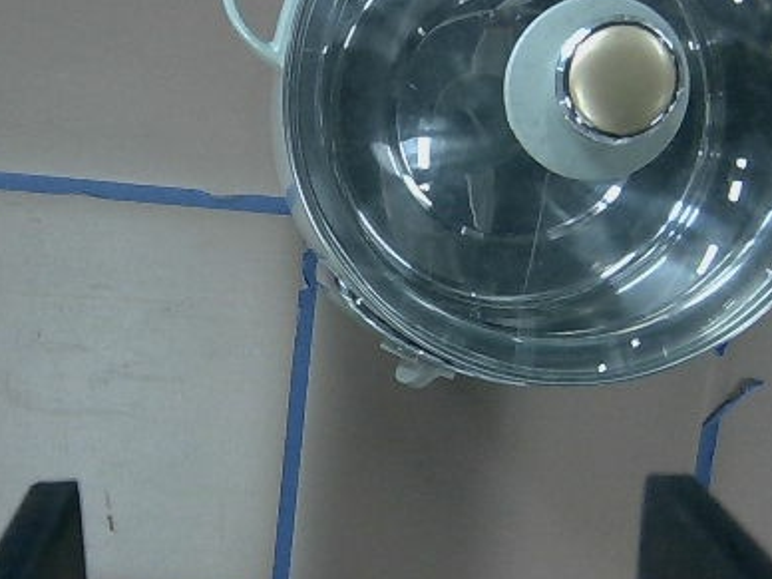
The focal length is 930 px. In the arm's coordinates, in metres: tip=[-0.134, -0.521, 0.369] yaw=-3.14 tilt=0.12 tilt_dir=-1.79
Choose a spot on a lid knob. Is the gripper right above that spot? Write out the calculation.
Lid knob: pixel (623, 72)
Spot straight below the gripper: (312, 287)
Gap right in the image ≈ 0.103 m
Gap up in the image ≈ 0.093 m
Image right, in the arm's axes = (cos(yaw), sin(yaw)) = (cos(-3.14), sin(-3.14)) = (-1.000, -0.002)
Image up, in the arm's axes = (-sin(yaw), cos(yaw)) = (0.002, -1.000)
Move = gap right * image right + gap up * image up = 0.103 * (-1.000, -0.002) + 0.093 * (0.002, -1.000) = (-0.103, -0.093) m
New position = tip + move = (-0.134, -0.521) + (-0.103, -0.093) = (-0.237, -0.614) m
Length of the move = sqrt((-0.103)^2 + (-0.093)^2) = 0.139 m
Lined up (within 0.02 m)? 0.139 >= 0.02, so no
